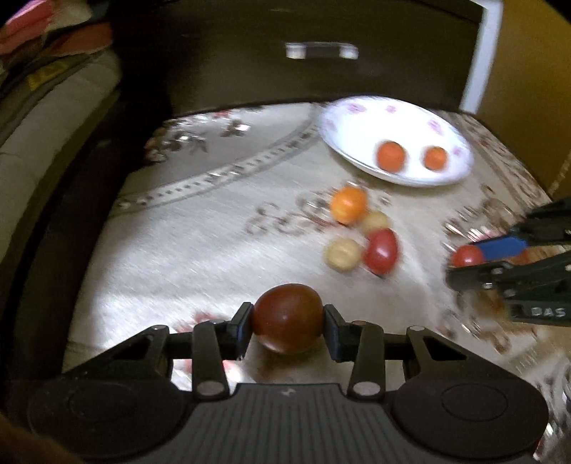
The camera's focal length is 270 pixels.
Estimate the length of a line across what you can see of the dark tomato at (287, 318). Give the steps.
Physical span ≈ 3.8 cm
Edge pixels: (287, 283), (287, 355)
Span in pixels = 355 - 283 = 72 px
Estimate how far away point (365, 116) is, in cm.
31.0
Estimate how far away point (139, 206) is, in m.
0.245
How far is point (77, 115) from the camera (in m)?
0.193
